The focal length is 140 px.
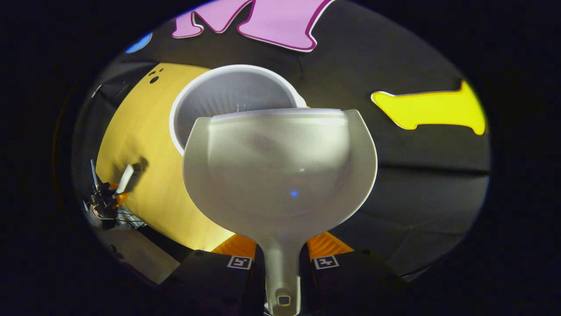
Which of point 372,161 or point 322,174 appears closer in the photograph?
point 372,161

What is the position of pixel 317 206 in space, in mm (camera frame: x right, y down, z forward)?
(40, 57, 143)

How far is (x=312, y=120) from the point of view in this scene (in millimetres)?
165

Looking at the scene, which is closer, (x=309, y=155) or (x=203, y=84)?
(x=309, y=155)

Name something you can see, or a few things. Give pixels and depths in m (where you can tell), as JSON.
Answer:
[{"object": "dustpan", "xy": [280, 175], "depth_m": 0.163}, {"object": "bin", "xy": [210, 98], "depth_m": 0.250}, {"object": "tabletop", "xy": [131, 145]}]

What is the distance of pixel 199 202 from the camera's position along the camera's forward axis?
11.5cm

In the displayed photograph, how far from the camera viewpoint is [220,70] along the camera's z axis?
0.661 ft

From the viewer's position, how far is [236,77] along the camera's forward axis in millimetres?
235

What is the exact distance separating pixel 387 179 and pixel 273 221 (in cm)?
63.9

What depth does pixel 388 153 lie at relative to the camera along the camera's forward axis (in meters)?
0.450

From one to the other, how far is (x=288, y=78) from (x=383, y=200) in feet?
2.301

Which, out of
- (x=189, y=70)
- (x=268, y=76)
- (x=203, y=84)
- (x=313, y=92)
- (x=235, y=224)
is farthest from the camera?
(x=189, y=70)

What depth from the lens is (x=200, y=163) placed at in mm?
152

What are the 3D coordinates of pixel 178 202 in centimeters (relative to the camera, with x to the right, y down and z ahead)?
(-35.1, 15.6, 36.4)

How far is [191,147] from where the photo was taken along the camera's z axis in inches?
5.63

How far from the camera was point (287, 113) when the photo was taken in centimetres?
16.5

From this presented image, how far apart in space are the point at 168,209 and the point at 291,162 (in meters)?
0.490

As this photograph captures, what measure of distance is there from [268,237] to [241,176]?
8.8 cm
